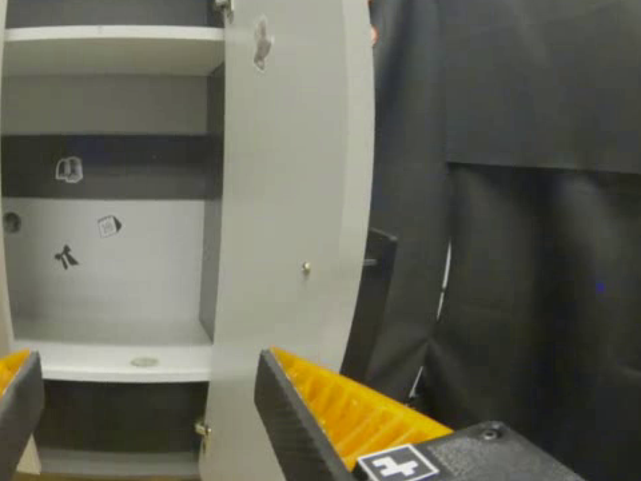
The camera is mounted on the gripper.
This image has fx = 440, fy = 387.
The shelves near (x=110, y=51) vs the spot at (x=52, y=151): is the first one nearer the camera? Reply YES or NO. YES.
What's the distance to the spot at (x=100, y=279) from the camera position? 49.9 cm.
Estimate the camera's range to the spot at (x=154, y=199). 49.5 cm.
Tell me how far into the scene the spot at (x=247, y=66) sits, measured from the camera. 23.5 cm.
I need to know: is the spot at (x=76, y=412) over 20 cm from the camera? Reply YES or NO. YES.
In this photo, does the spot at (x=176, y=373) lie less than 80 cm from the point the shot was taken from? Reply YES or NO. YES.
